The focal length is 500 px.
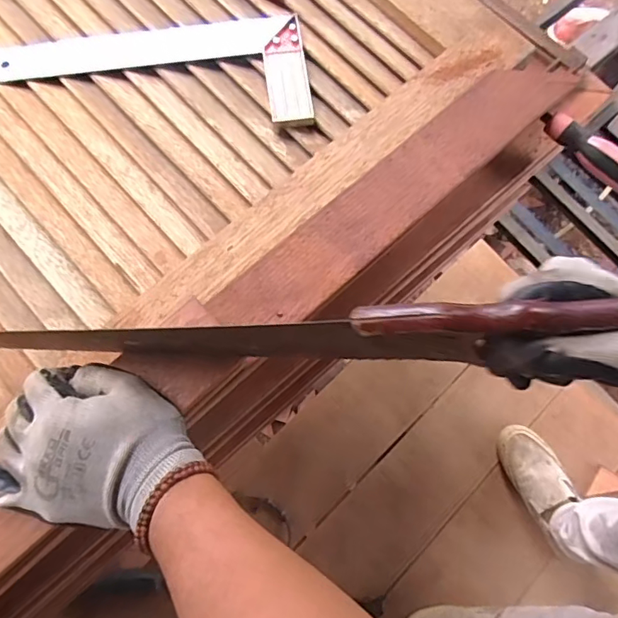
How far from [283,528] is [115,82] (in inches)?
34.03

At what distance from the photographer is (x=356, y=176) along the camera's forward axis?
1.491ft

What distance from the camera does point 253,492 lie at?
1.036 m

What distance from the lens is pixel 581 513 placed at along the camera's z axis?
90.7 centimetres

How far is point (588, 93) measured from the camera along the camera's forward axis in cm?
53.4

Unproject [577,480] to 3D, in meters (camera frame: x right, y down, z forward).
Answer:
(0.573, 0.365, 1.052)

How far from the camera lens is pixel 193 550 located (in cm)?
27.1

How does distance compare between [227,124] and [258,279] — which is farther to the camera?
[227,124]

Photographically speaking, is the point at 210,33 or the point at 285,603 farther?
the point at 210,33

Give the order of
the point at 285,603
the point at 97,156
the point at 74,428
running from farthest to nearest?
the point at 97,156 → the point at 74,428 → the point at 285,603

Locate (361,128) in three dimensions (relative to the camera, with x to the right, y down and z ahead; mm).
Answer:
(50, -171, 471)

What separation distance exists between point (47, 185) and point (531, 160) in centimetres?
47.5

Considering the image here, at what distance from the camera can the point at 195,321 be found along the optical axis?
38.6cm

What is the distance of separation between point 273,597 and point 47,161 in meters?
0.428

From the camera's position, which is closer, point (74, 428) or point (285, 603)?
point (285, 603)

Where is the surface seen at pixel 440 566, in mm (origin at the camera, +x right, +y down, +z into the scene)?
(259, 505, 976)

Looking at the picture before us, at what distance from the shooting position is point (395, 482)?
3.470 ft

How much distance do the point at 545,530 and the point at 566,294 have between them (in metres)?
0.853

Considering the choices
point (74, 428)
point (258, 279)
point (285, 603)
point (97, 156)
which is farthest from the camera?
point (97, 156)

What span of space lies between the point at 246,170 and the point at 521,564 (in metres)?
0.930

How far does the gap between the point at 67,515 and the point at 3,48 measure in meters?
0.451

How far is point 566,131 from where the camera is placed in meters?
0.478

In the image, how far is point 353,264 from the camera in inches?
16.64
